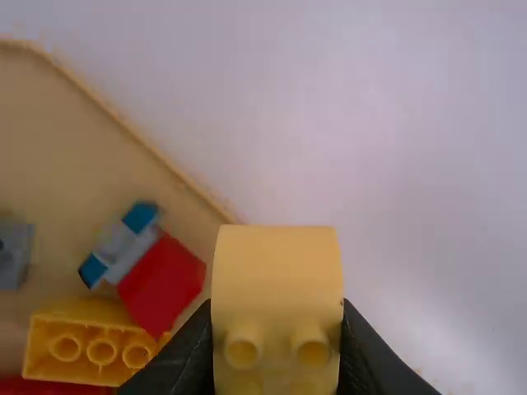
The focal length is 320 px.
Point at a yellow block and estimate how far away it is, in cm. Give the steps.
Position in the image: (277, 298)
Opposite edges: (212, 309), (342, 309)
Size in the image = 342 - 212 = 130 px
Physical size ≈ 3.3 cm
Depth = focal length * physical size / size in the image = 320 * 3.3 / 130 = 8.1 cm
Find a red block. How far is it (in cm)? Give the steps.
Position in the image: (165, 280)
Opposite edges: (133, 318), (192, 253)
Size in the image = sqrt((192 - 133)^2 + (318 - 253)^2) = 88 px
Physical size ≈ 3.9 cm
Depth = focal length * physical size / size in the image = 320 * 3.9 / 88 = 14.2 cm
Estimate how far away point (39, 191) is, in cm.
15.7
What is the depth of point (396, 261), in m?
0.193
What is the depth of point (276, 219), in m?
0.179
